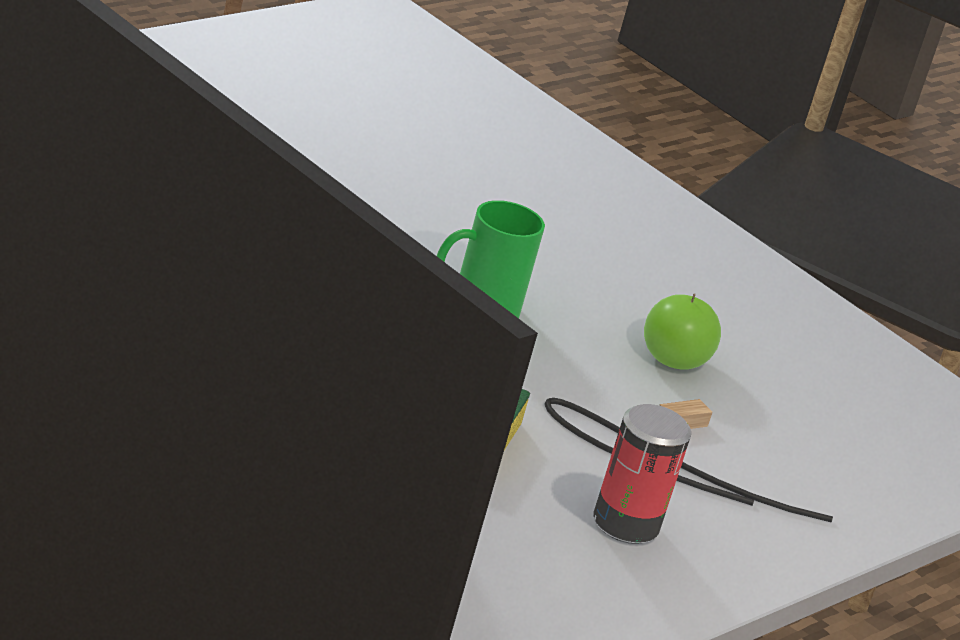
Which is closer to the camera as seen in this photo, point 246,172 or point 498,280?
point 246,172

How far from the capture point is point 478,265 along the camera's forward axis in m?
2.90

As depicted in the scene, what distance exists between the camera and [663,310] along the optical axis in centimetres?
291.3

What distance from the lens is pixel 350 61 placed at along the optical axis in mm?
3394

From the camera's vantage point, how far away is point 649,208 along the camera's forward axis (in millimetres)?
3247

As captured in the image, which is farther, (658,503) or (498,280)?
(498,280)

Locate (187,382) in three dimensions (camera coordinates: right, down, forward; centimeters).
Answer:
(-24.8, 5.3, 235.7)

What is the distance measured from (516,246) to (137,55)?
0.67 m

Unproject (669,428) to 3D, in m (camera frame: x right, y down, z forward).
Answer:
(0.177, 0.102, 2.602)

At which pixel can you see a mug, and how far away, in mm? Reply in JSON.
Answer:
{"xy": [500, 251], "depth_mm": 2885}

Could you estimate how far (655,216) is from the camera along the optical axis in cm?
323.3

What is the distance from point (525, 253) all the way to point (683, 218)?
404 millimetres

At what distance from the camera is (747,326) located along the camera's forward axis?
10.040 ft

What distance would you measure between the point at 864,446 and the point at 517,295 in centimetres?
39.5

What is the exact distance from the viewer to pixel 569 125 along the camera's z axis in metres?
3.38

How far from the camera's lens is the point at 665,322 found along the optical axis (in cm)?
290.5

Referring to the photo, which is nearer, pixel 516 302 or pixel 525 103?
pixel 516 302

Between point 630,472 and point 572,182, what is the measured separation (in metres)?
0.72
